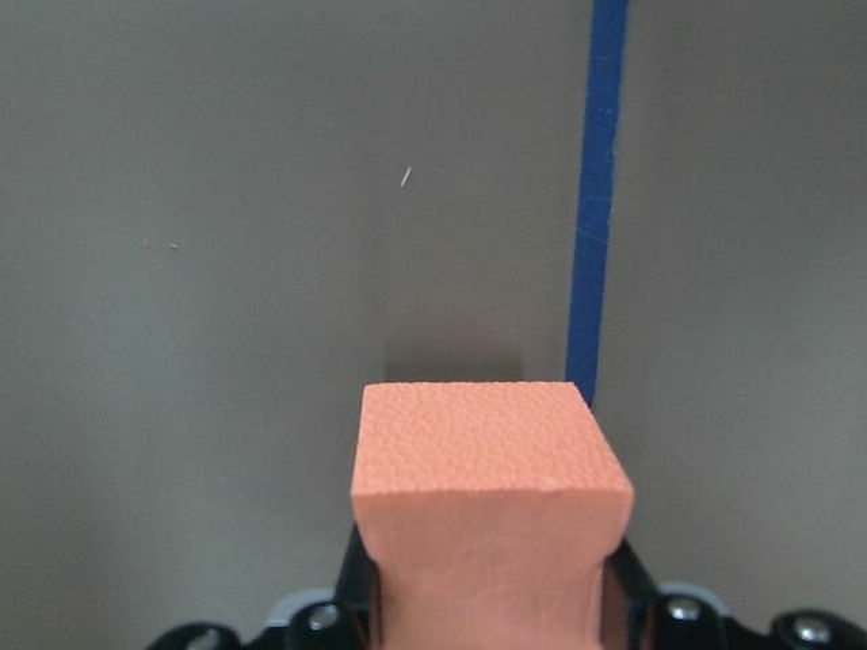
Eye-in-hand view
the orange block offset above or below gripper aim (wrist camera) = Up by 1.1 inches
